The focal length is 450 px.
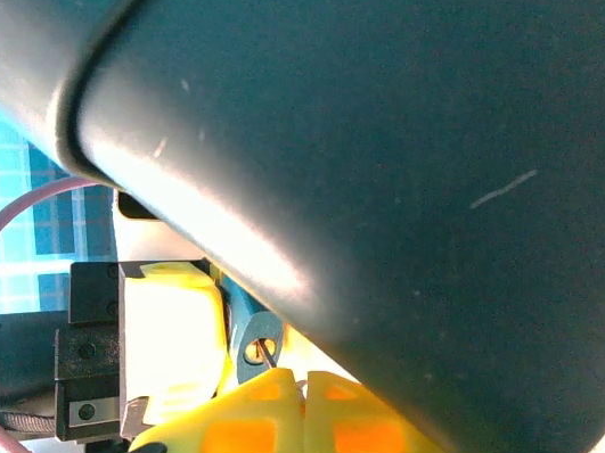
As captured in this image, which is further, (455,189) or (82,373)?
(82,373)

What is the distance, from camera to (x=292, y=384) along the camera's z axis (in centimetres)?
8.3

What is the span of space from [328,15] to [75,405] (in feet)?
0.573

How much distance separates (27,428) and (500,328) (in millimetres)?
252

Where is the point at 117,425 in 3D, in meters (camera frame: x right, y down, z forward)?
(-0.072, 0.078, 0.172)

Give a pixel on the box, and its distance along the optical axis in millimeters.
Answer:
(410, 155), 50 millimeters

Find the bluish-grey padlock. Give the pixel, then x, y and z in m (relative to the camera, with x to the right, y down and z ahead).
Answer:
(252, 331), at (-0.012, 0.025, 0.106)

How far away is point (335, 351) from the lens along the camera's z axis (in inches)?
2.23

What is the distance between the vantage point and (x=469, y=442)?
5.7cm

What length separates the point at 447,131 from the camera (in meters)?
0.049

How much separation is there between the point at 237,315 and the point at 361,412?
0.047 meters

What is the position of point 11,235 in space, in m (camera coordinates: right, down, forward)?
(-0.422, 0.012, 0.637)

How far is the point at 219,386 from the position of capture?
0.123 meters

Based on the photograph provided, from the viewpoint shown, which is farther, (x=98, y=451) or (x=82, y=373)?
(x=98, y=451)

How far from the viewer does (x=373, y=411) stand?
0.073 m

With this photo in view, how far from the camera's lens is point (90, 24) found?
0.049 metres

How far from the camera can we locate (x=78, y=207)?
0.667 m

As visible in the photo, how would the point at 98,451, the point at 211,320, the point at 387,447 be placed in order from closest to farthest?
1. the point at 387,447
2. the point at 211,320
3. the point at 98,451

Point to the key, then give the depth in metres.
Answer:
(270, 351), 0.111 metres

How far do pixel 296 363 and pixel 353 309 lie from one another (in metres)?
0.078
